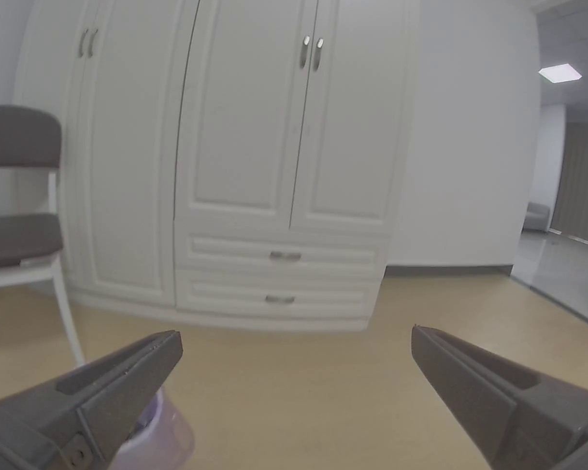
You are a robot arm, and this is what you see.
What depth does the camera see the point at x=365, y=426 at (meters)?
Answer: 0.62 metres.
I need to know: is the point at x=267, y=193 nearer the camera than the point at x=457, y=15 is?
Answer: Yes.
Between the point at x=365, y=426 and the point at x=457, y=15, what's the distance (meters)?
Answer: 2.26 metres.
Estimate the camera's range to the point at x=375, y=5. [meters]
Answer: 0.65 metres.
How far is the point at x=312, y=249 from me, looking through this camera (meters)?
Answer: 0.90 metres.
